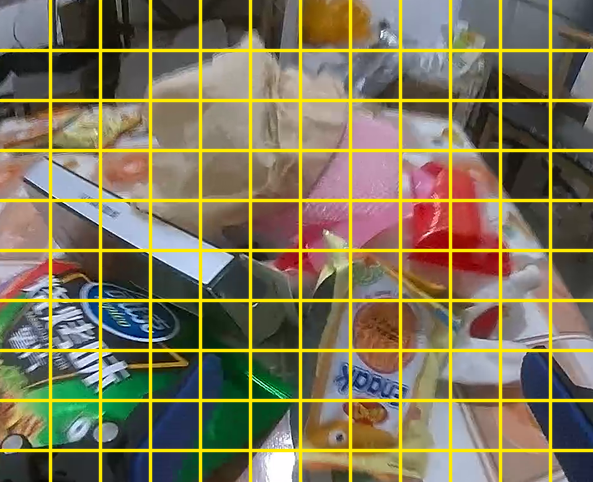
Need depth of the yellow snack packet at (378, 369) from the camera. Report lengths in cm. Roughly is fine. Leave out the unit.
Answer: 15
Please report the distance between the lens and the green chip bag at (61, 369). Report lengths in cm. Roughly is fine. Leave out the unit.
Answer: 13
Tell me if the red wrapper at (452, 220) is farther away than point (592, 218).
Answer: no
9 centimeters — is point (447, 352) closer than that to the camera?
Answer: no
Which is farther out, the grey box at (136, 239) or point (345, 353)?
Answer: grey box at (136, 239)
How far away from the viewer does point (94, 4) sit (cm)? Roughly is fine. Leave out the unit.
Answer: 145
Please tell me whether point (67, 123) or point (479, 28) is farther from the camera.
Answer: point (479, 28)
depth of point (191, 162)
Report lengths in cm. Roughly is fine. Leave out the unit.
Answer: 20
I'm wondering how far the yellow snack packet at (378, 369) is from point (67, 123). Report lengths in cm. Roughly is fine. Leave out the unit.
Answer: 49
